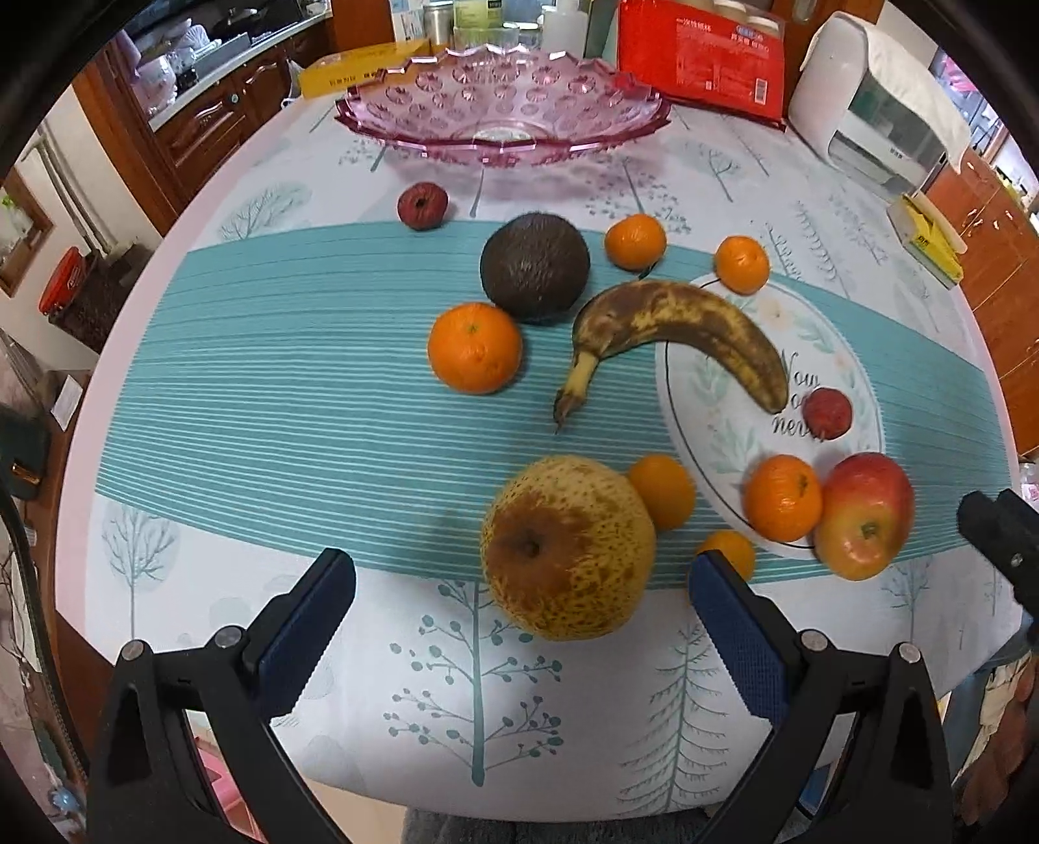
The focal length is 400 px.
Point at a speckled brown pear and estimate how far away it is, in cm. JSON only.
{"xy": [568, 537], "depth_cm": 12.6}
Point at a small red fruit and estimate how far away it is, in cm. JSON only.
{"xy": [423, 203], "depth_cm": 22.7}
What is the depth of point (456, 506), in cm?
18.6
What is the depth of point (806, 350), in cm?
22.8
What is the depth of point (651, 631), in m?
0.17
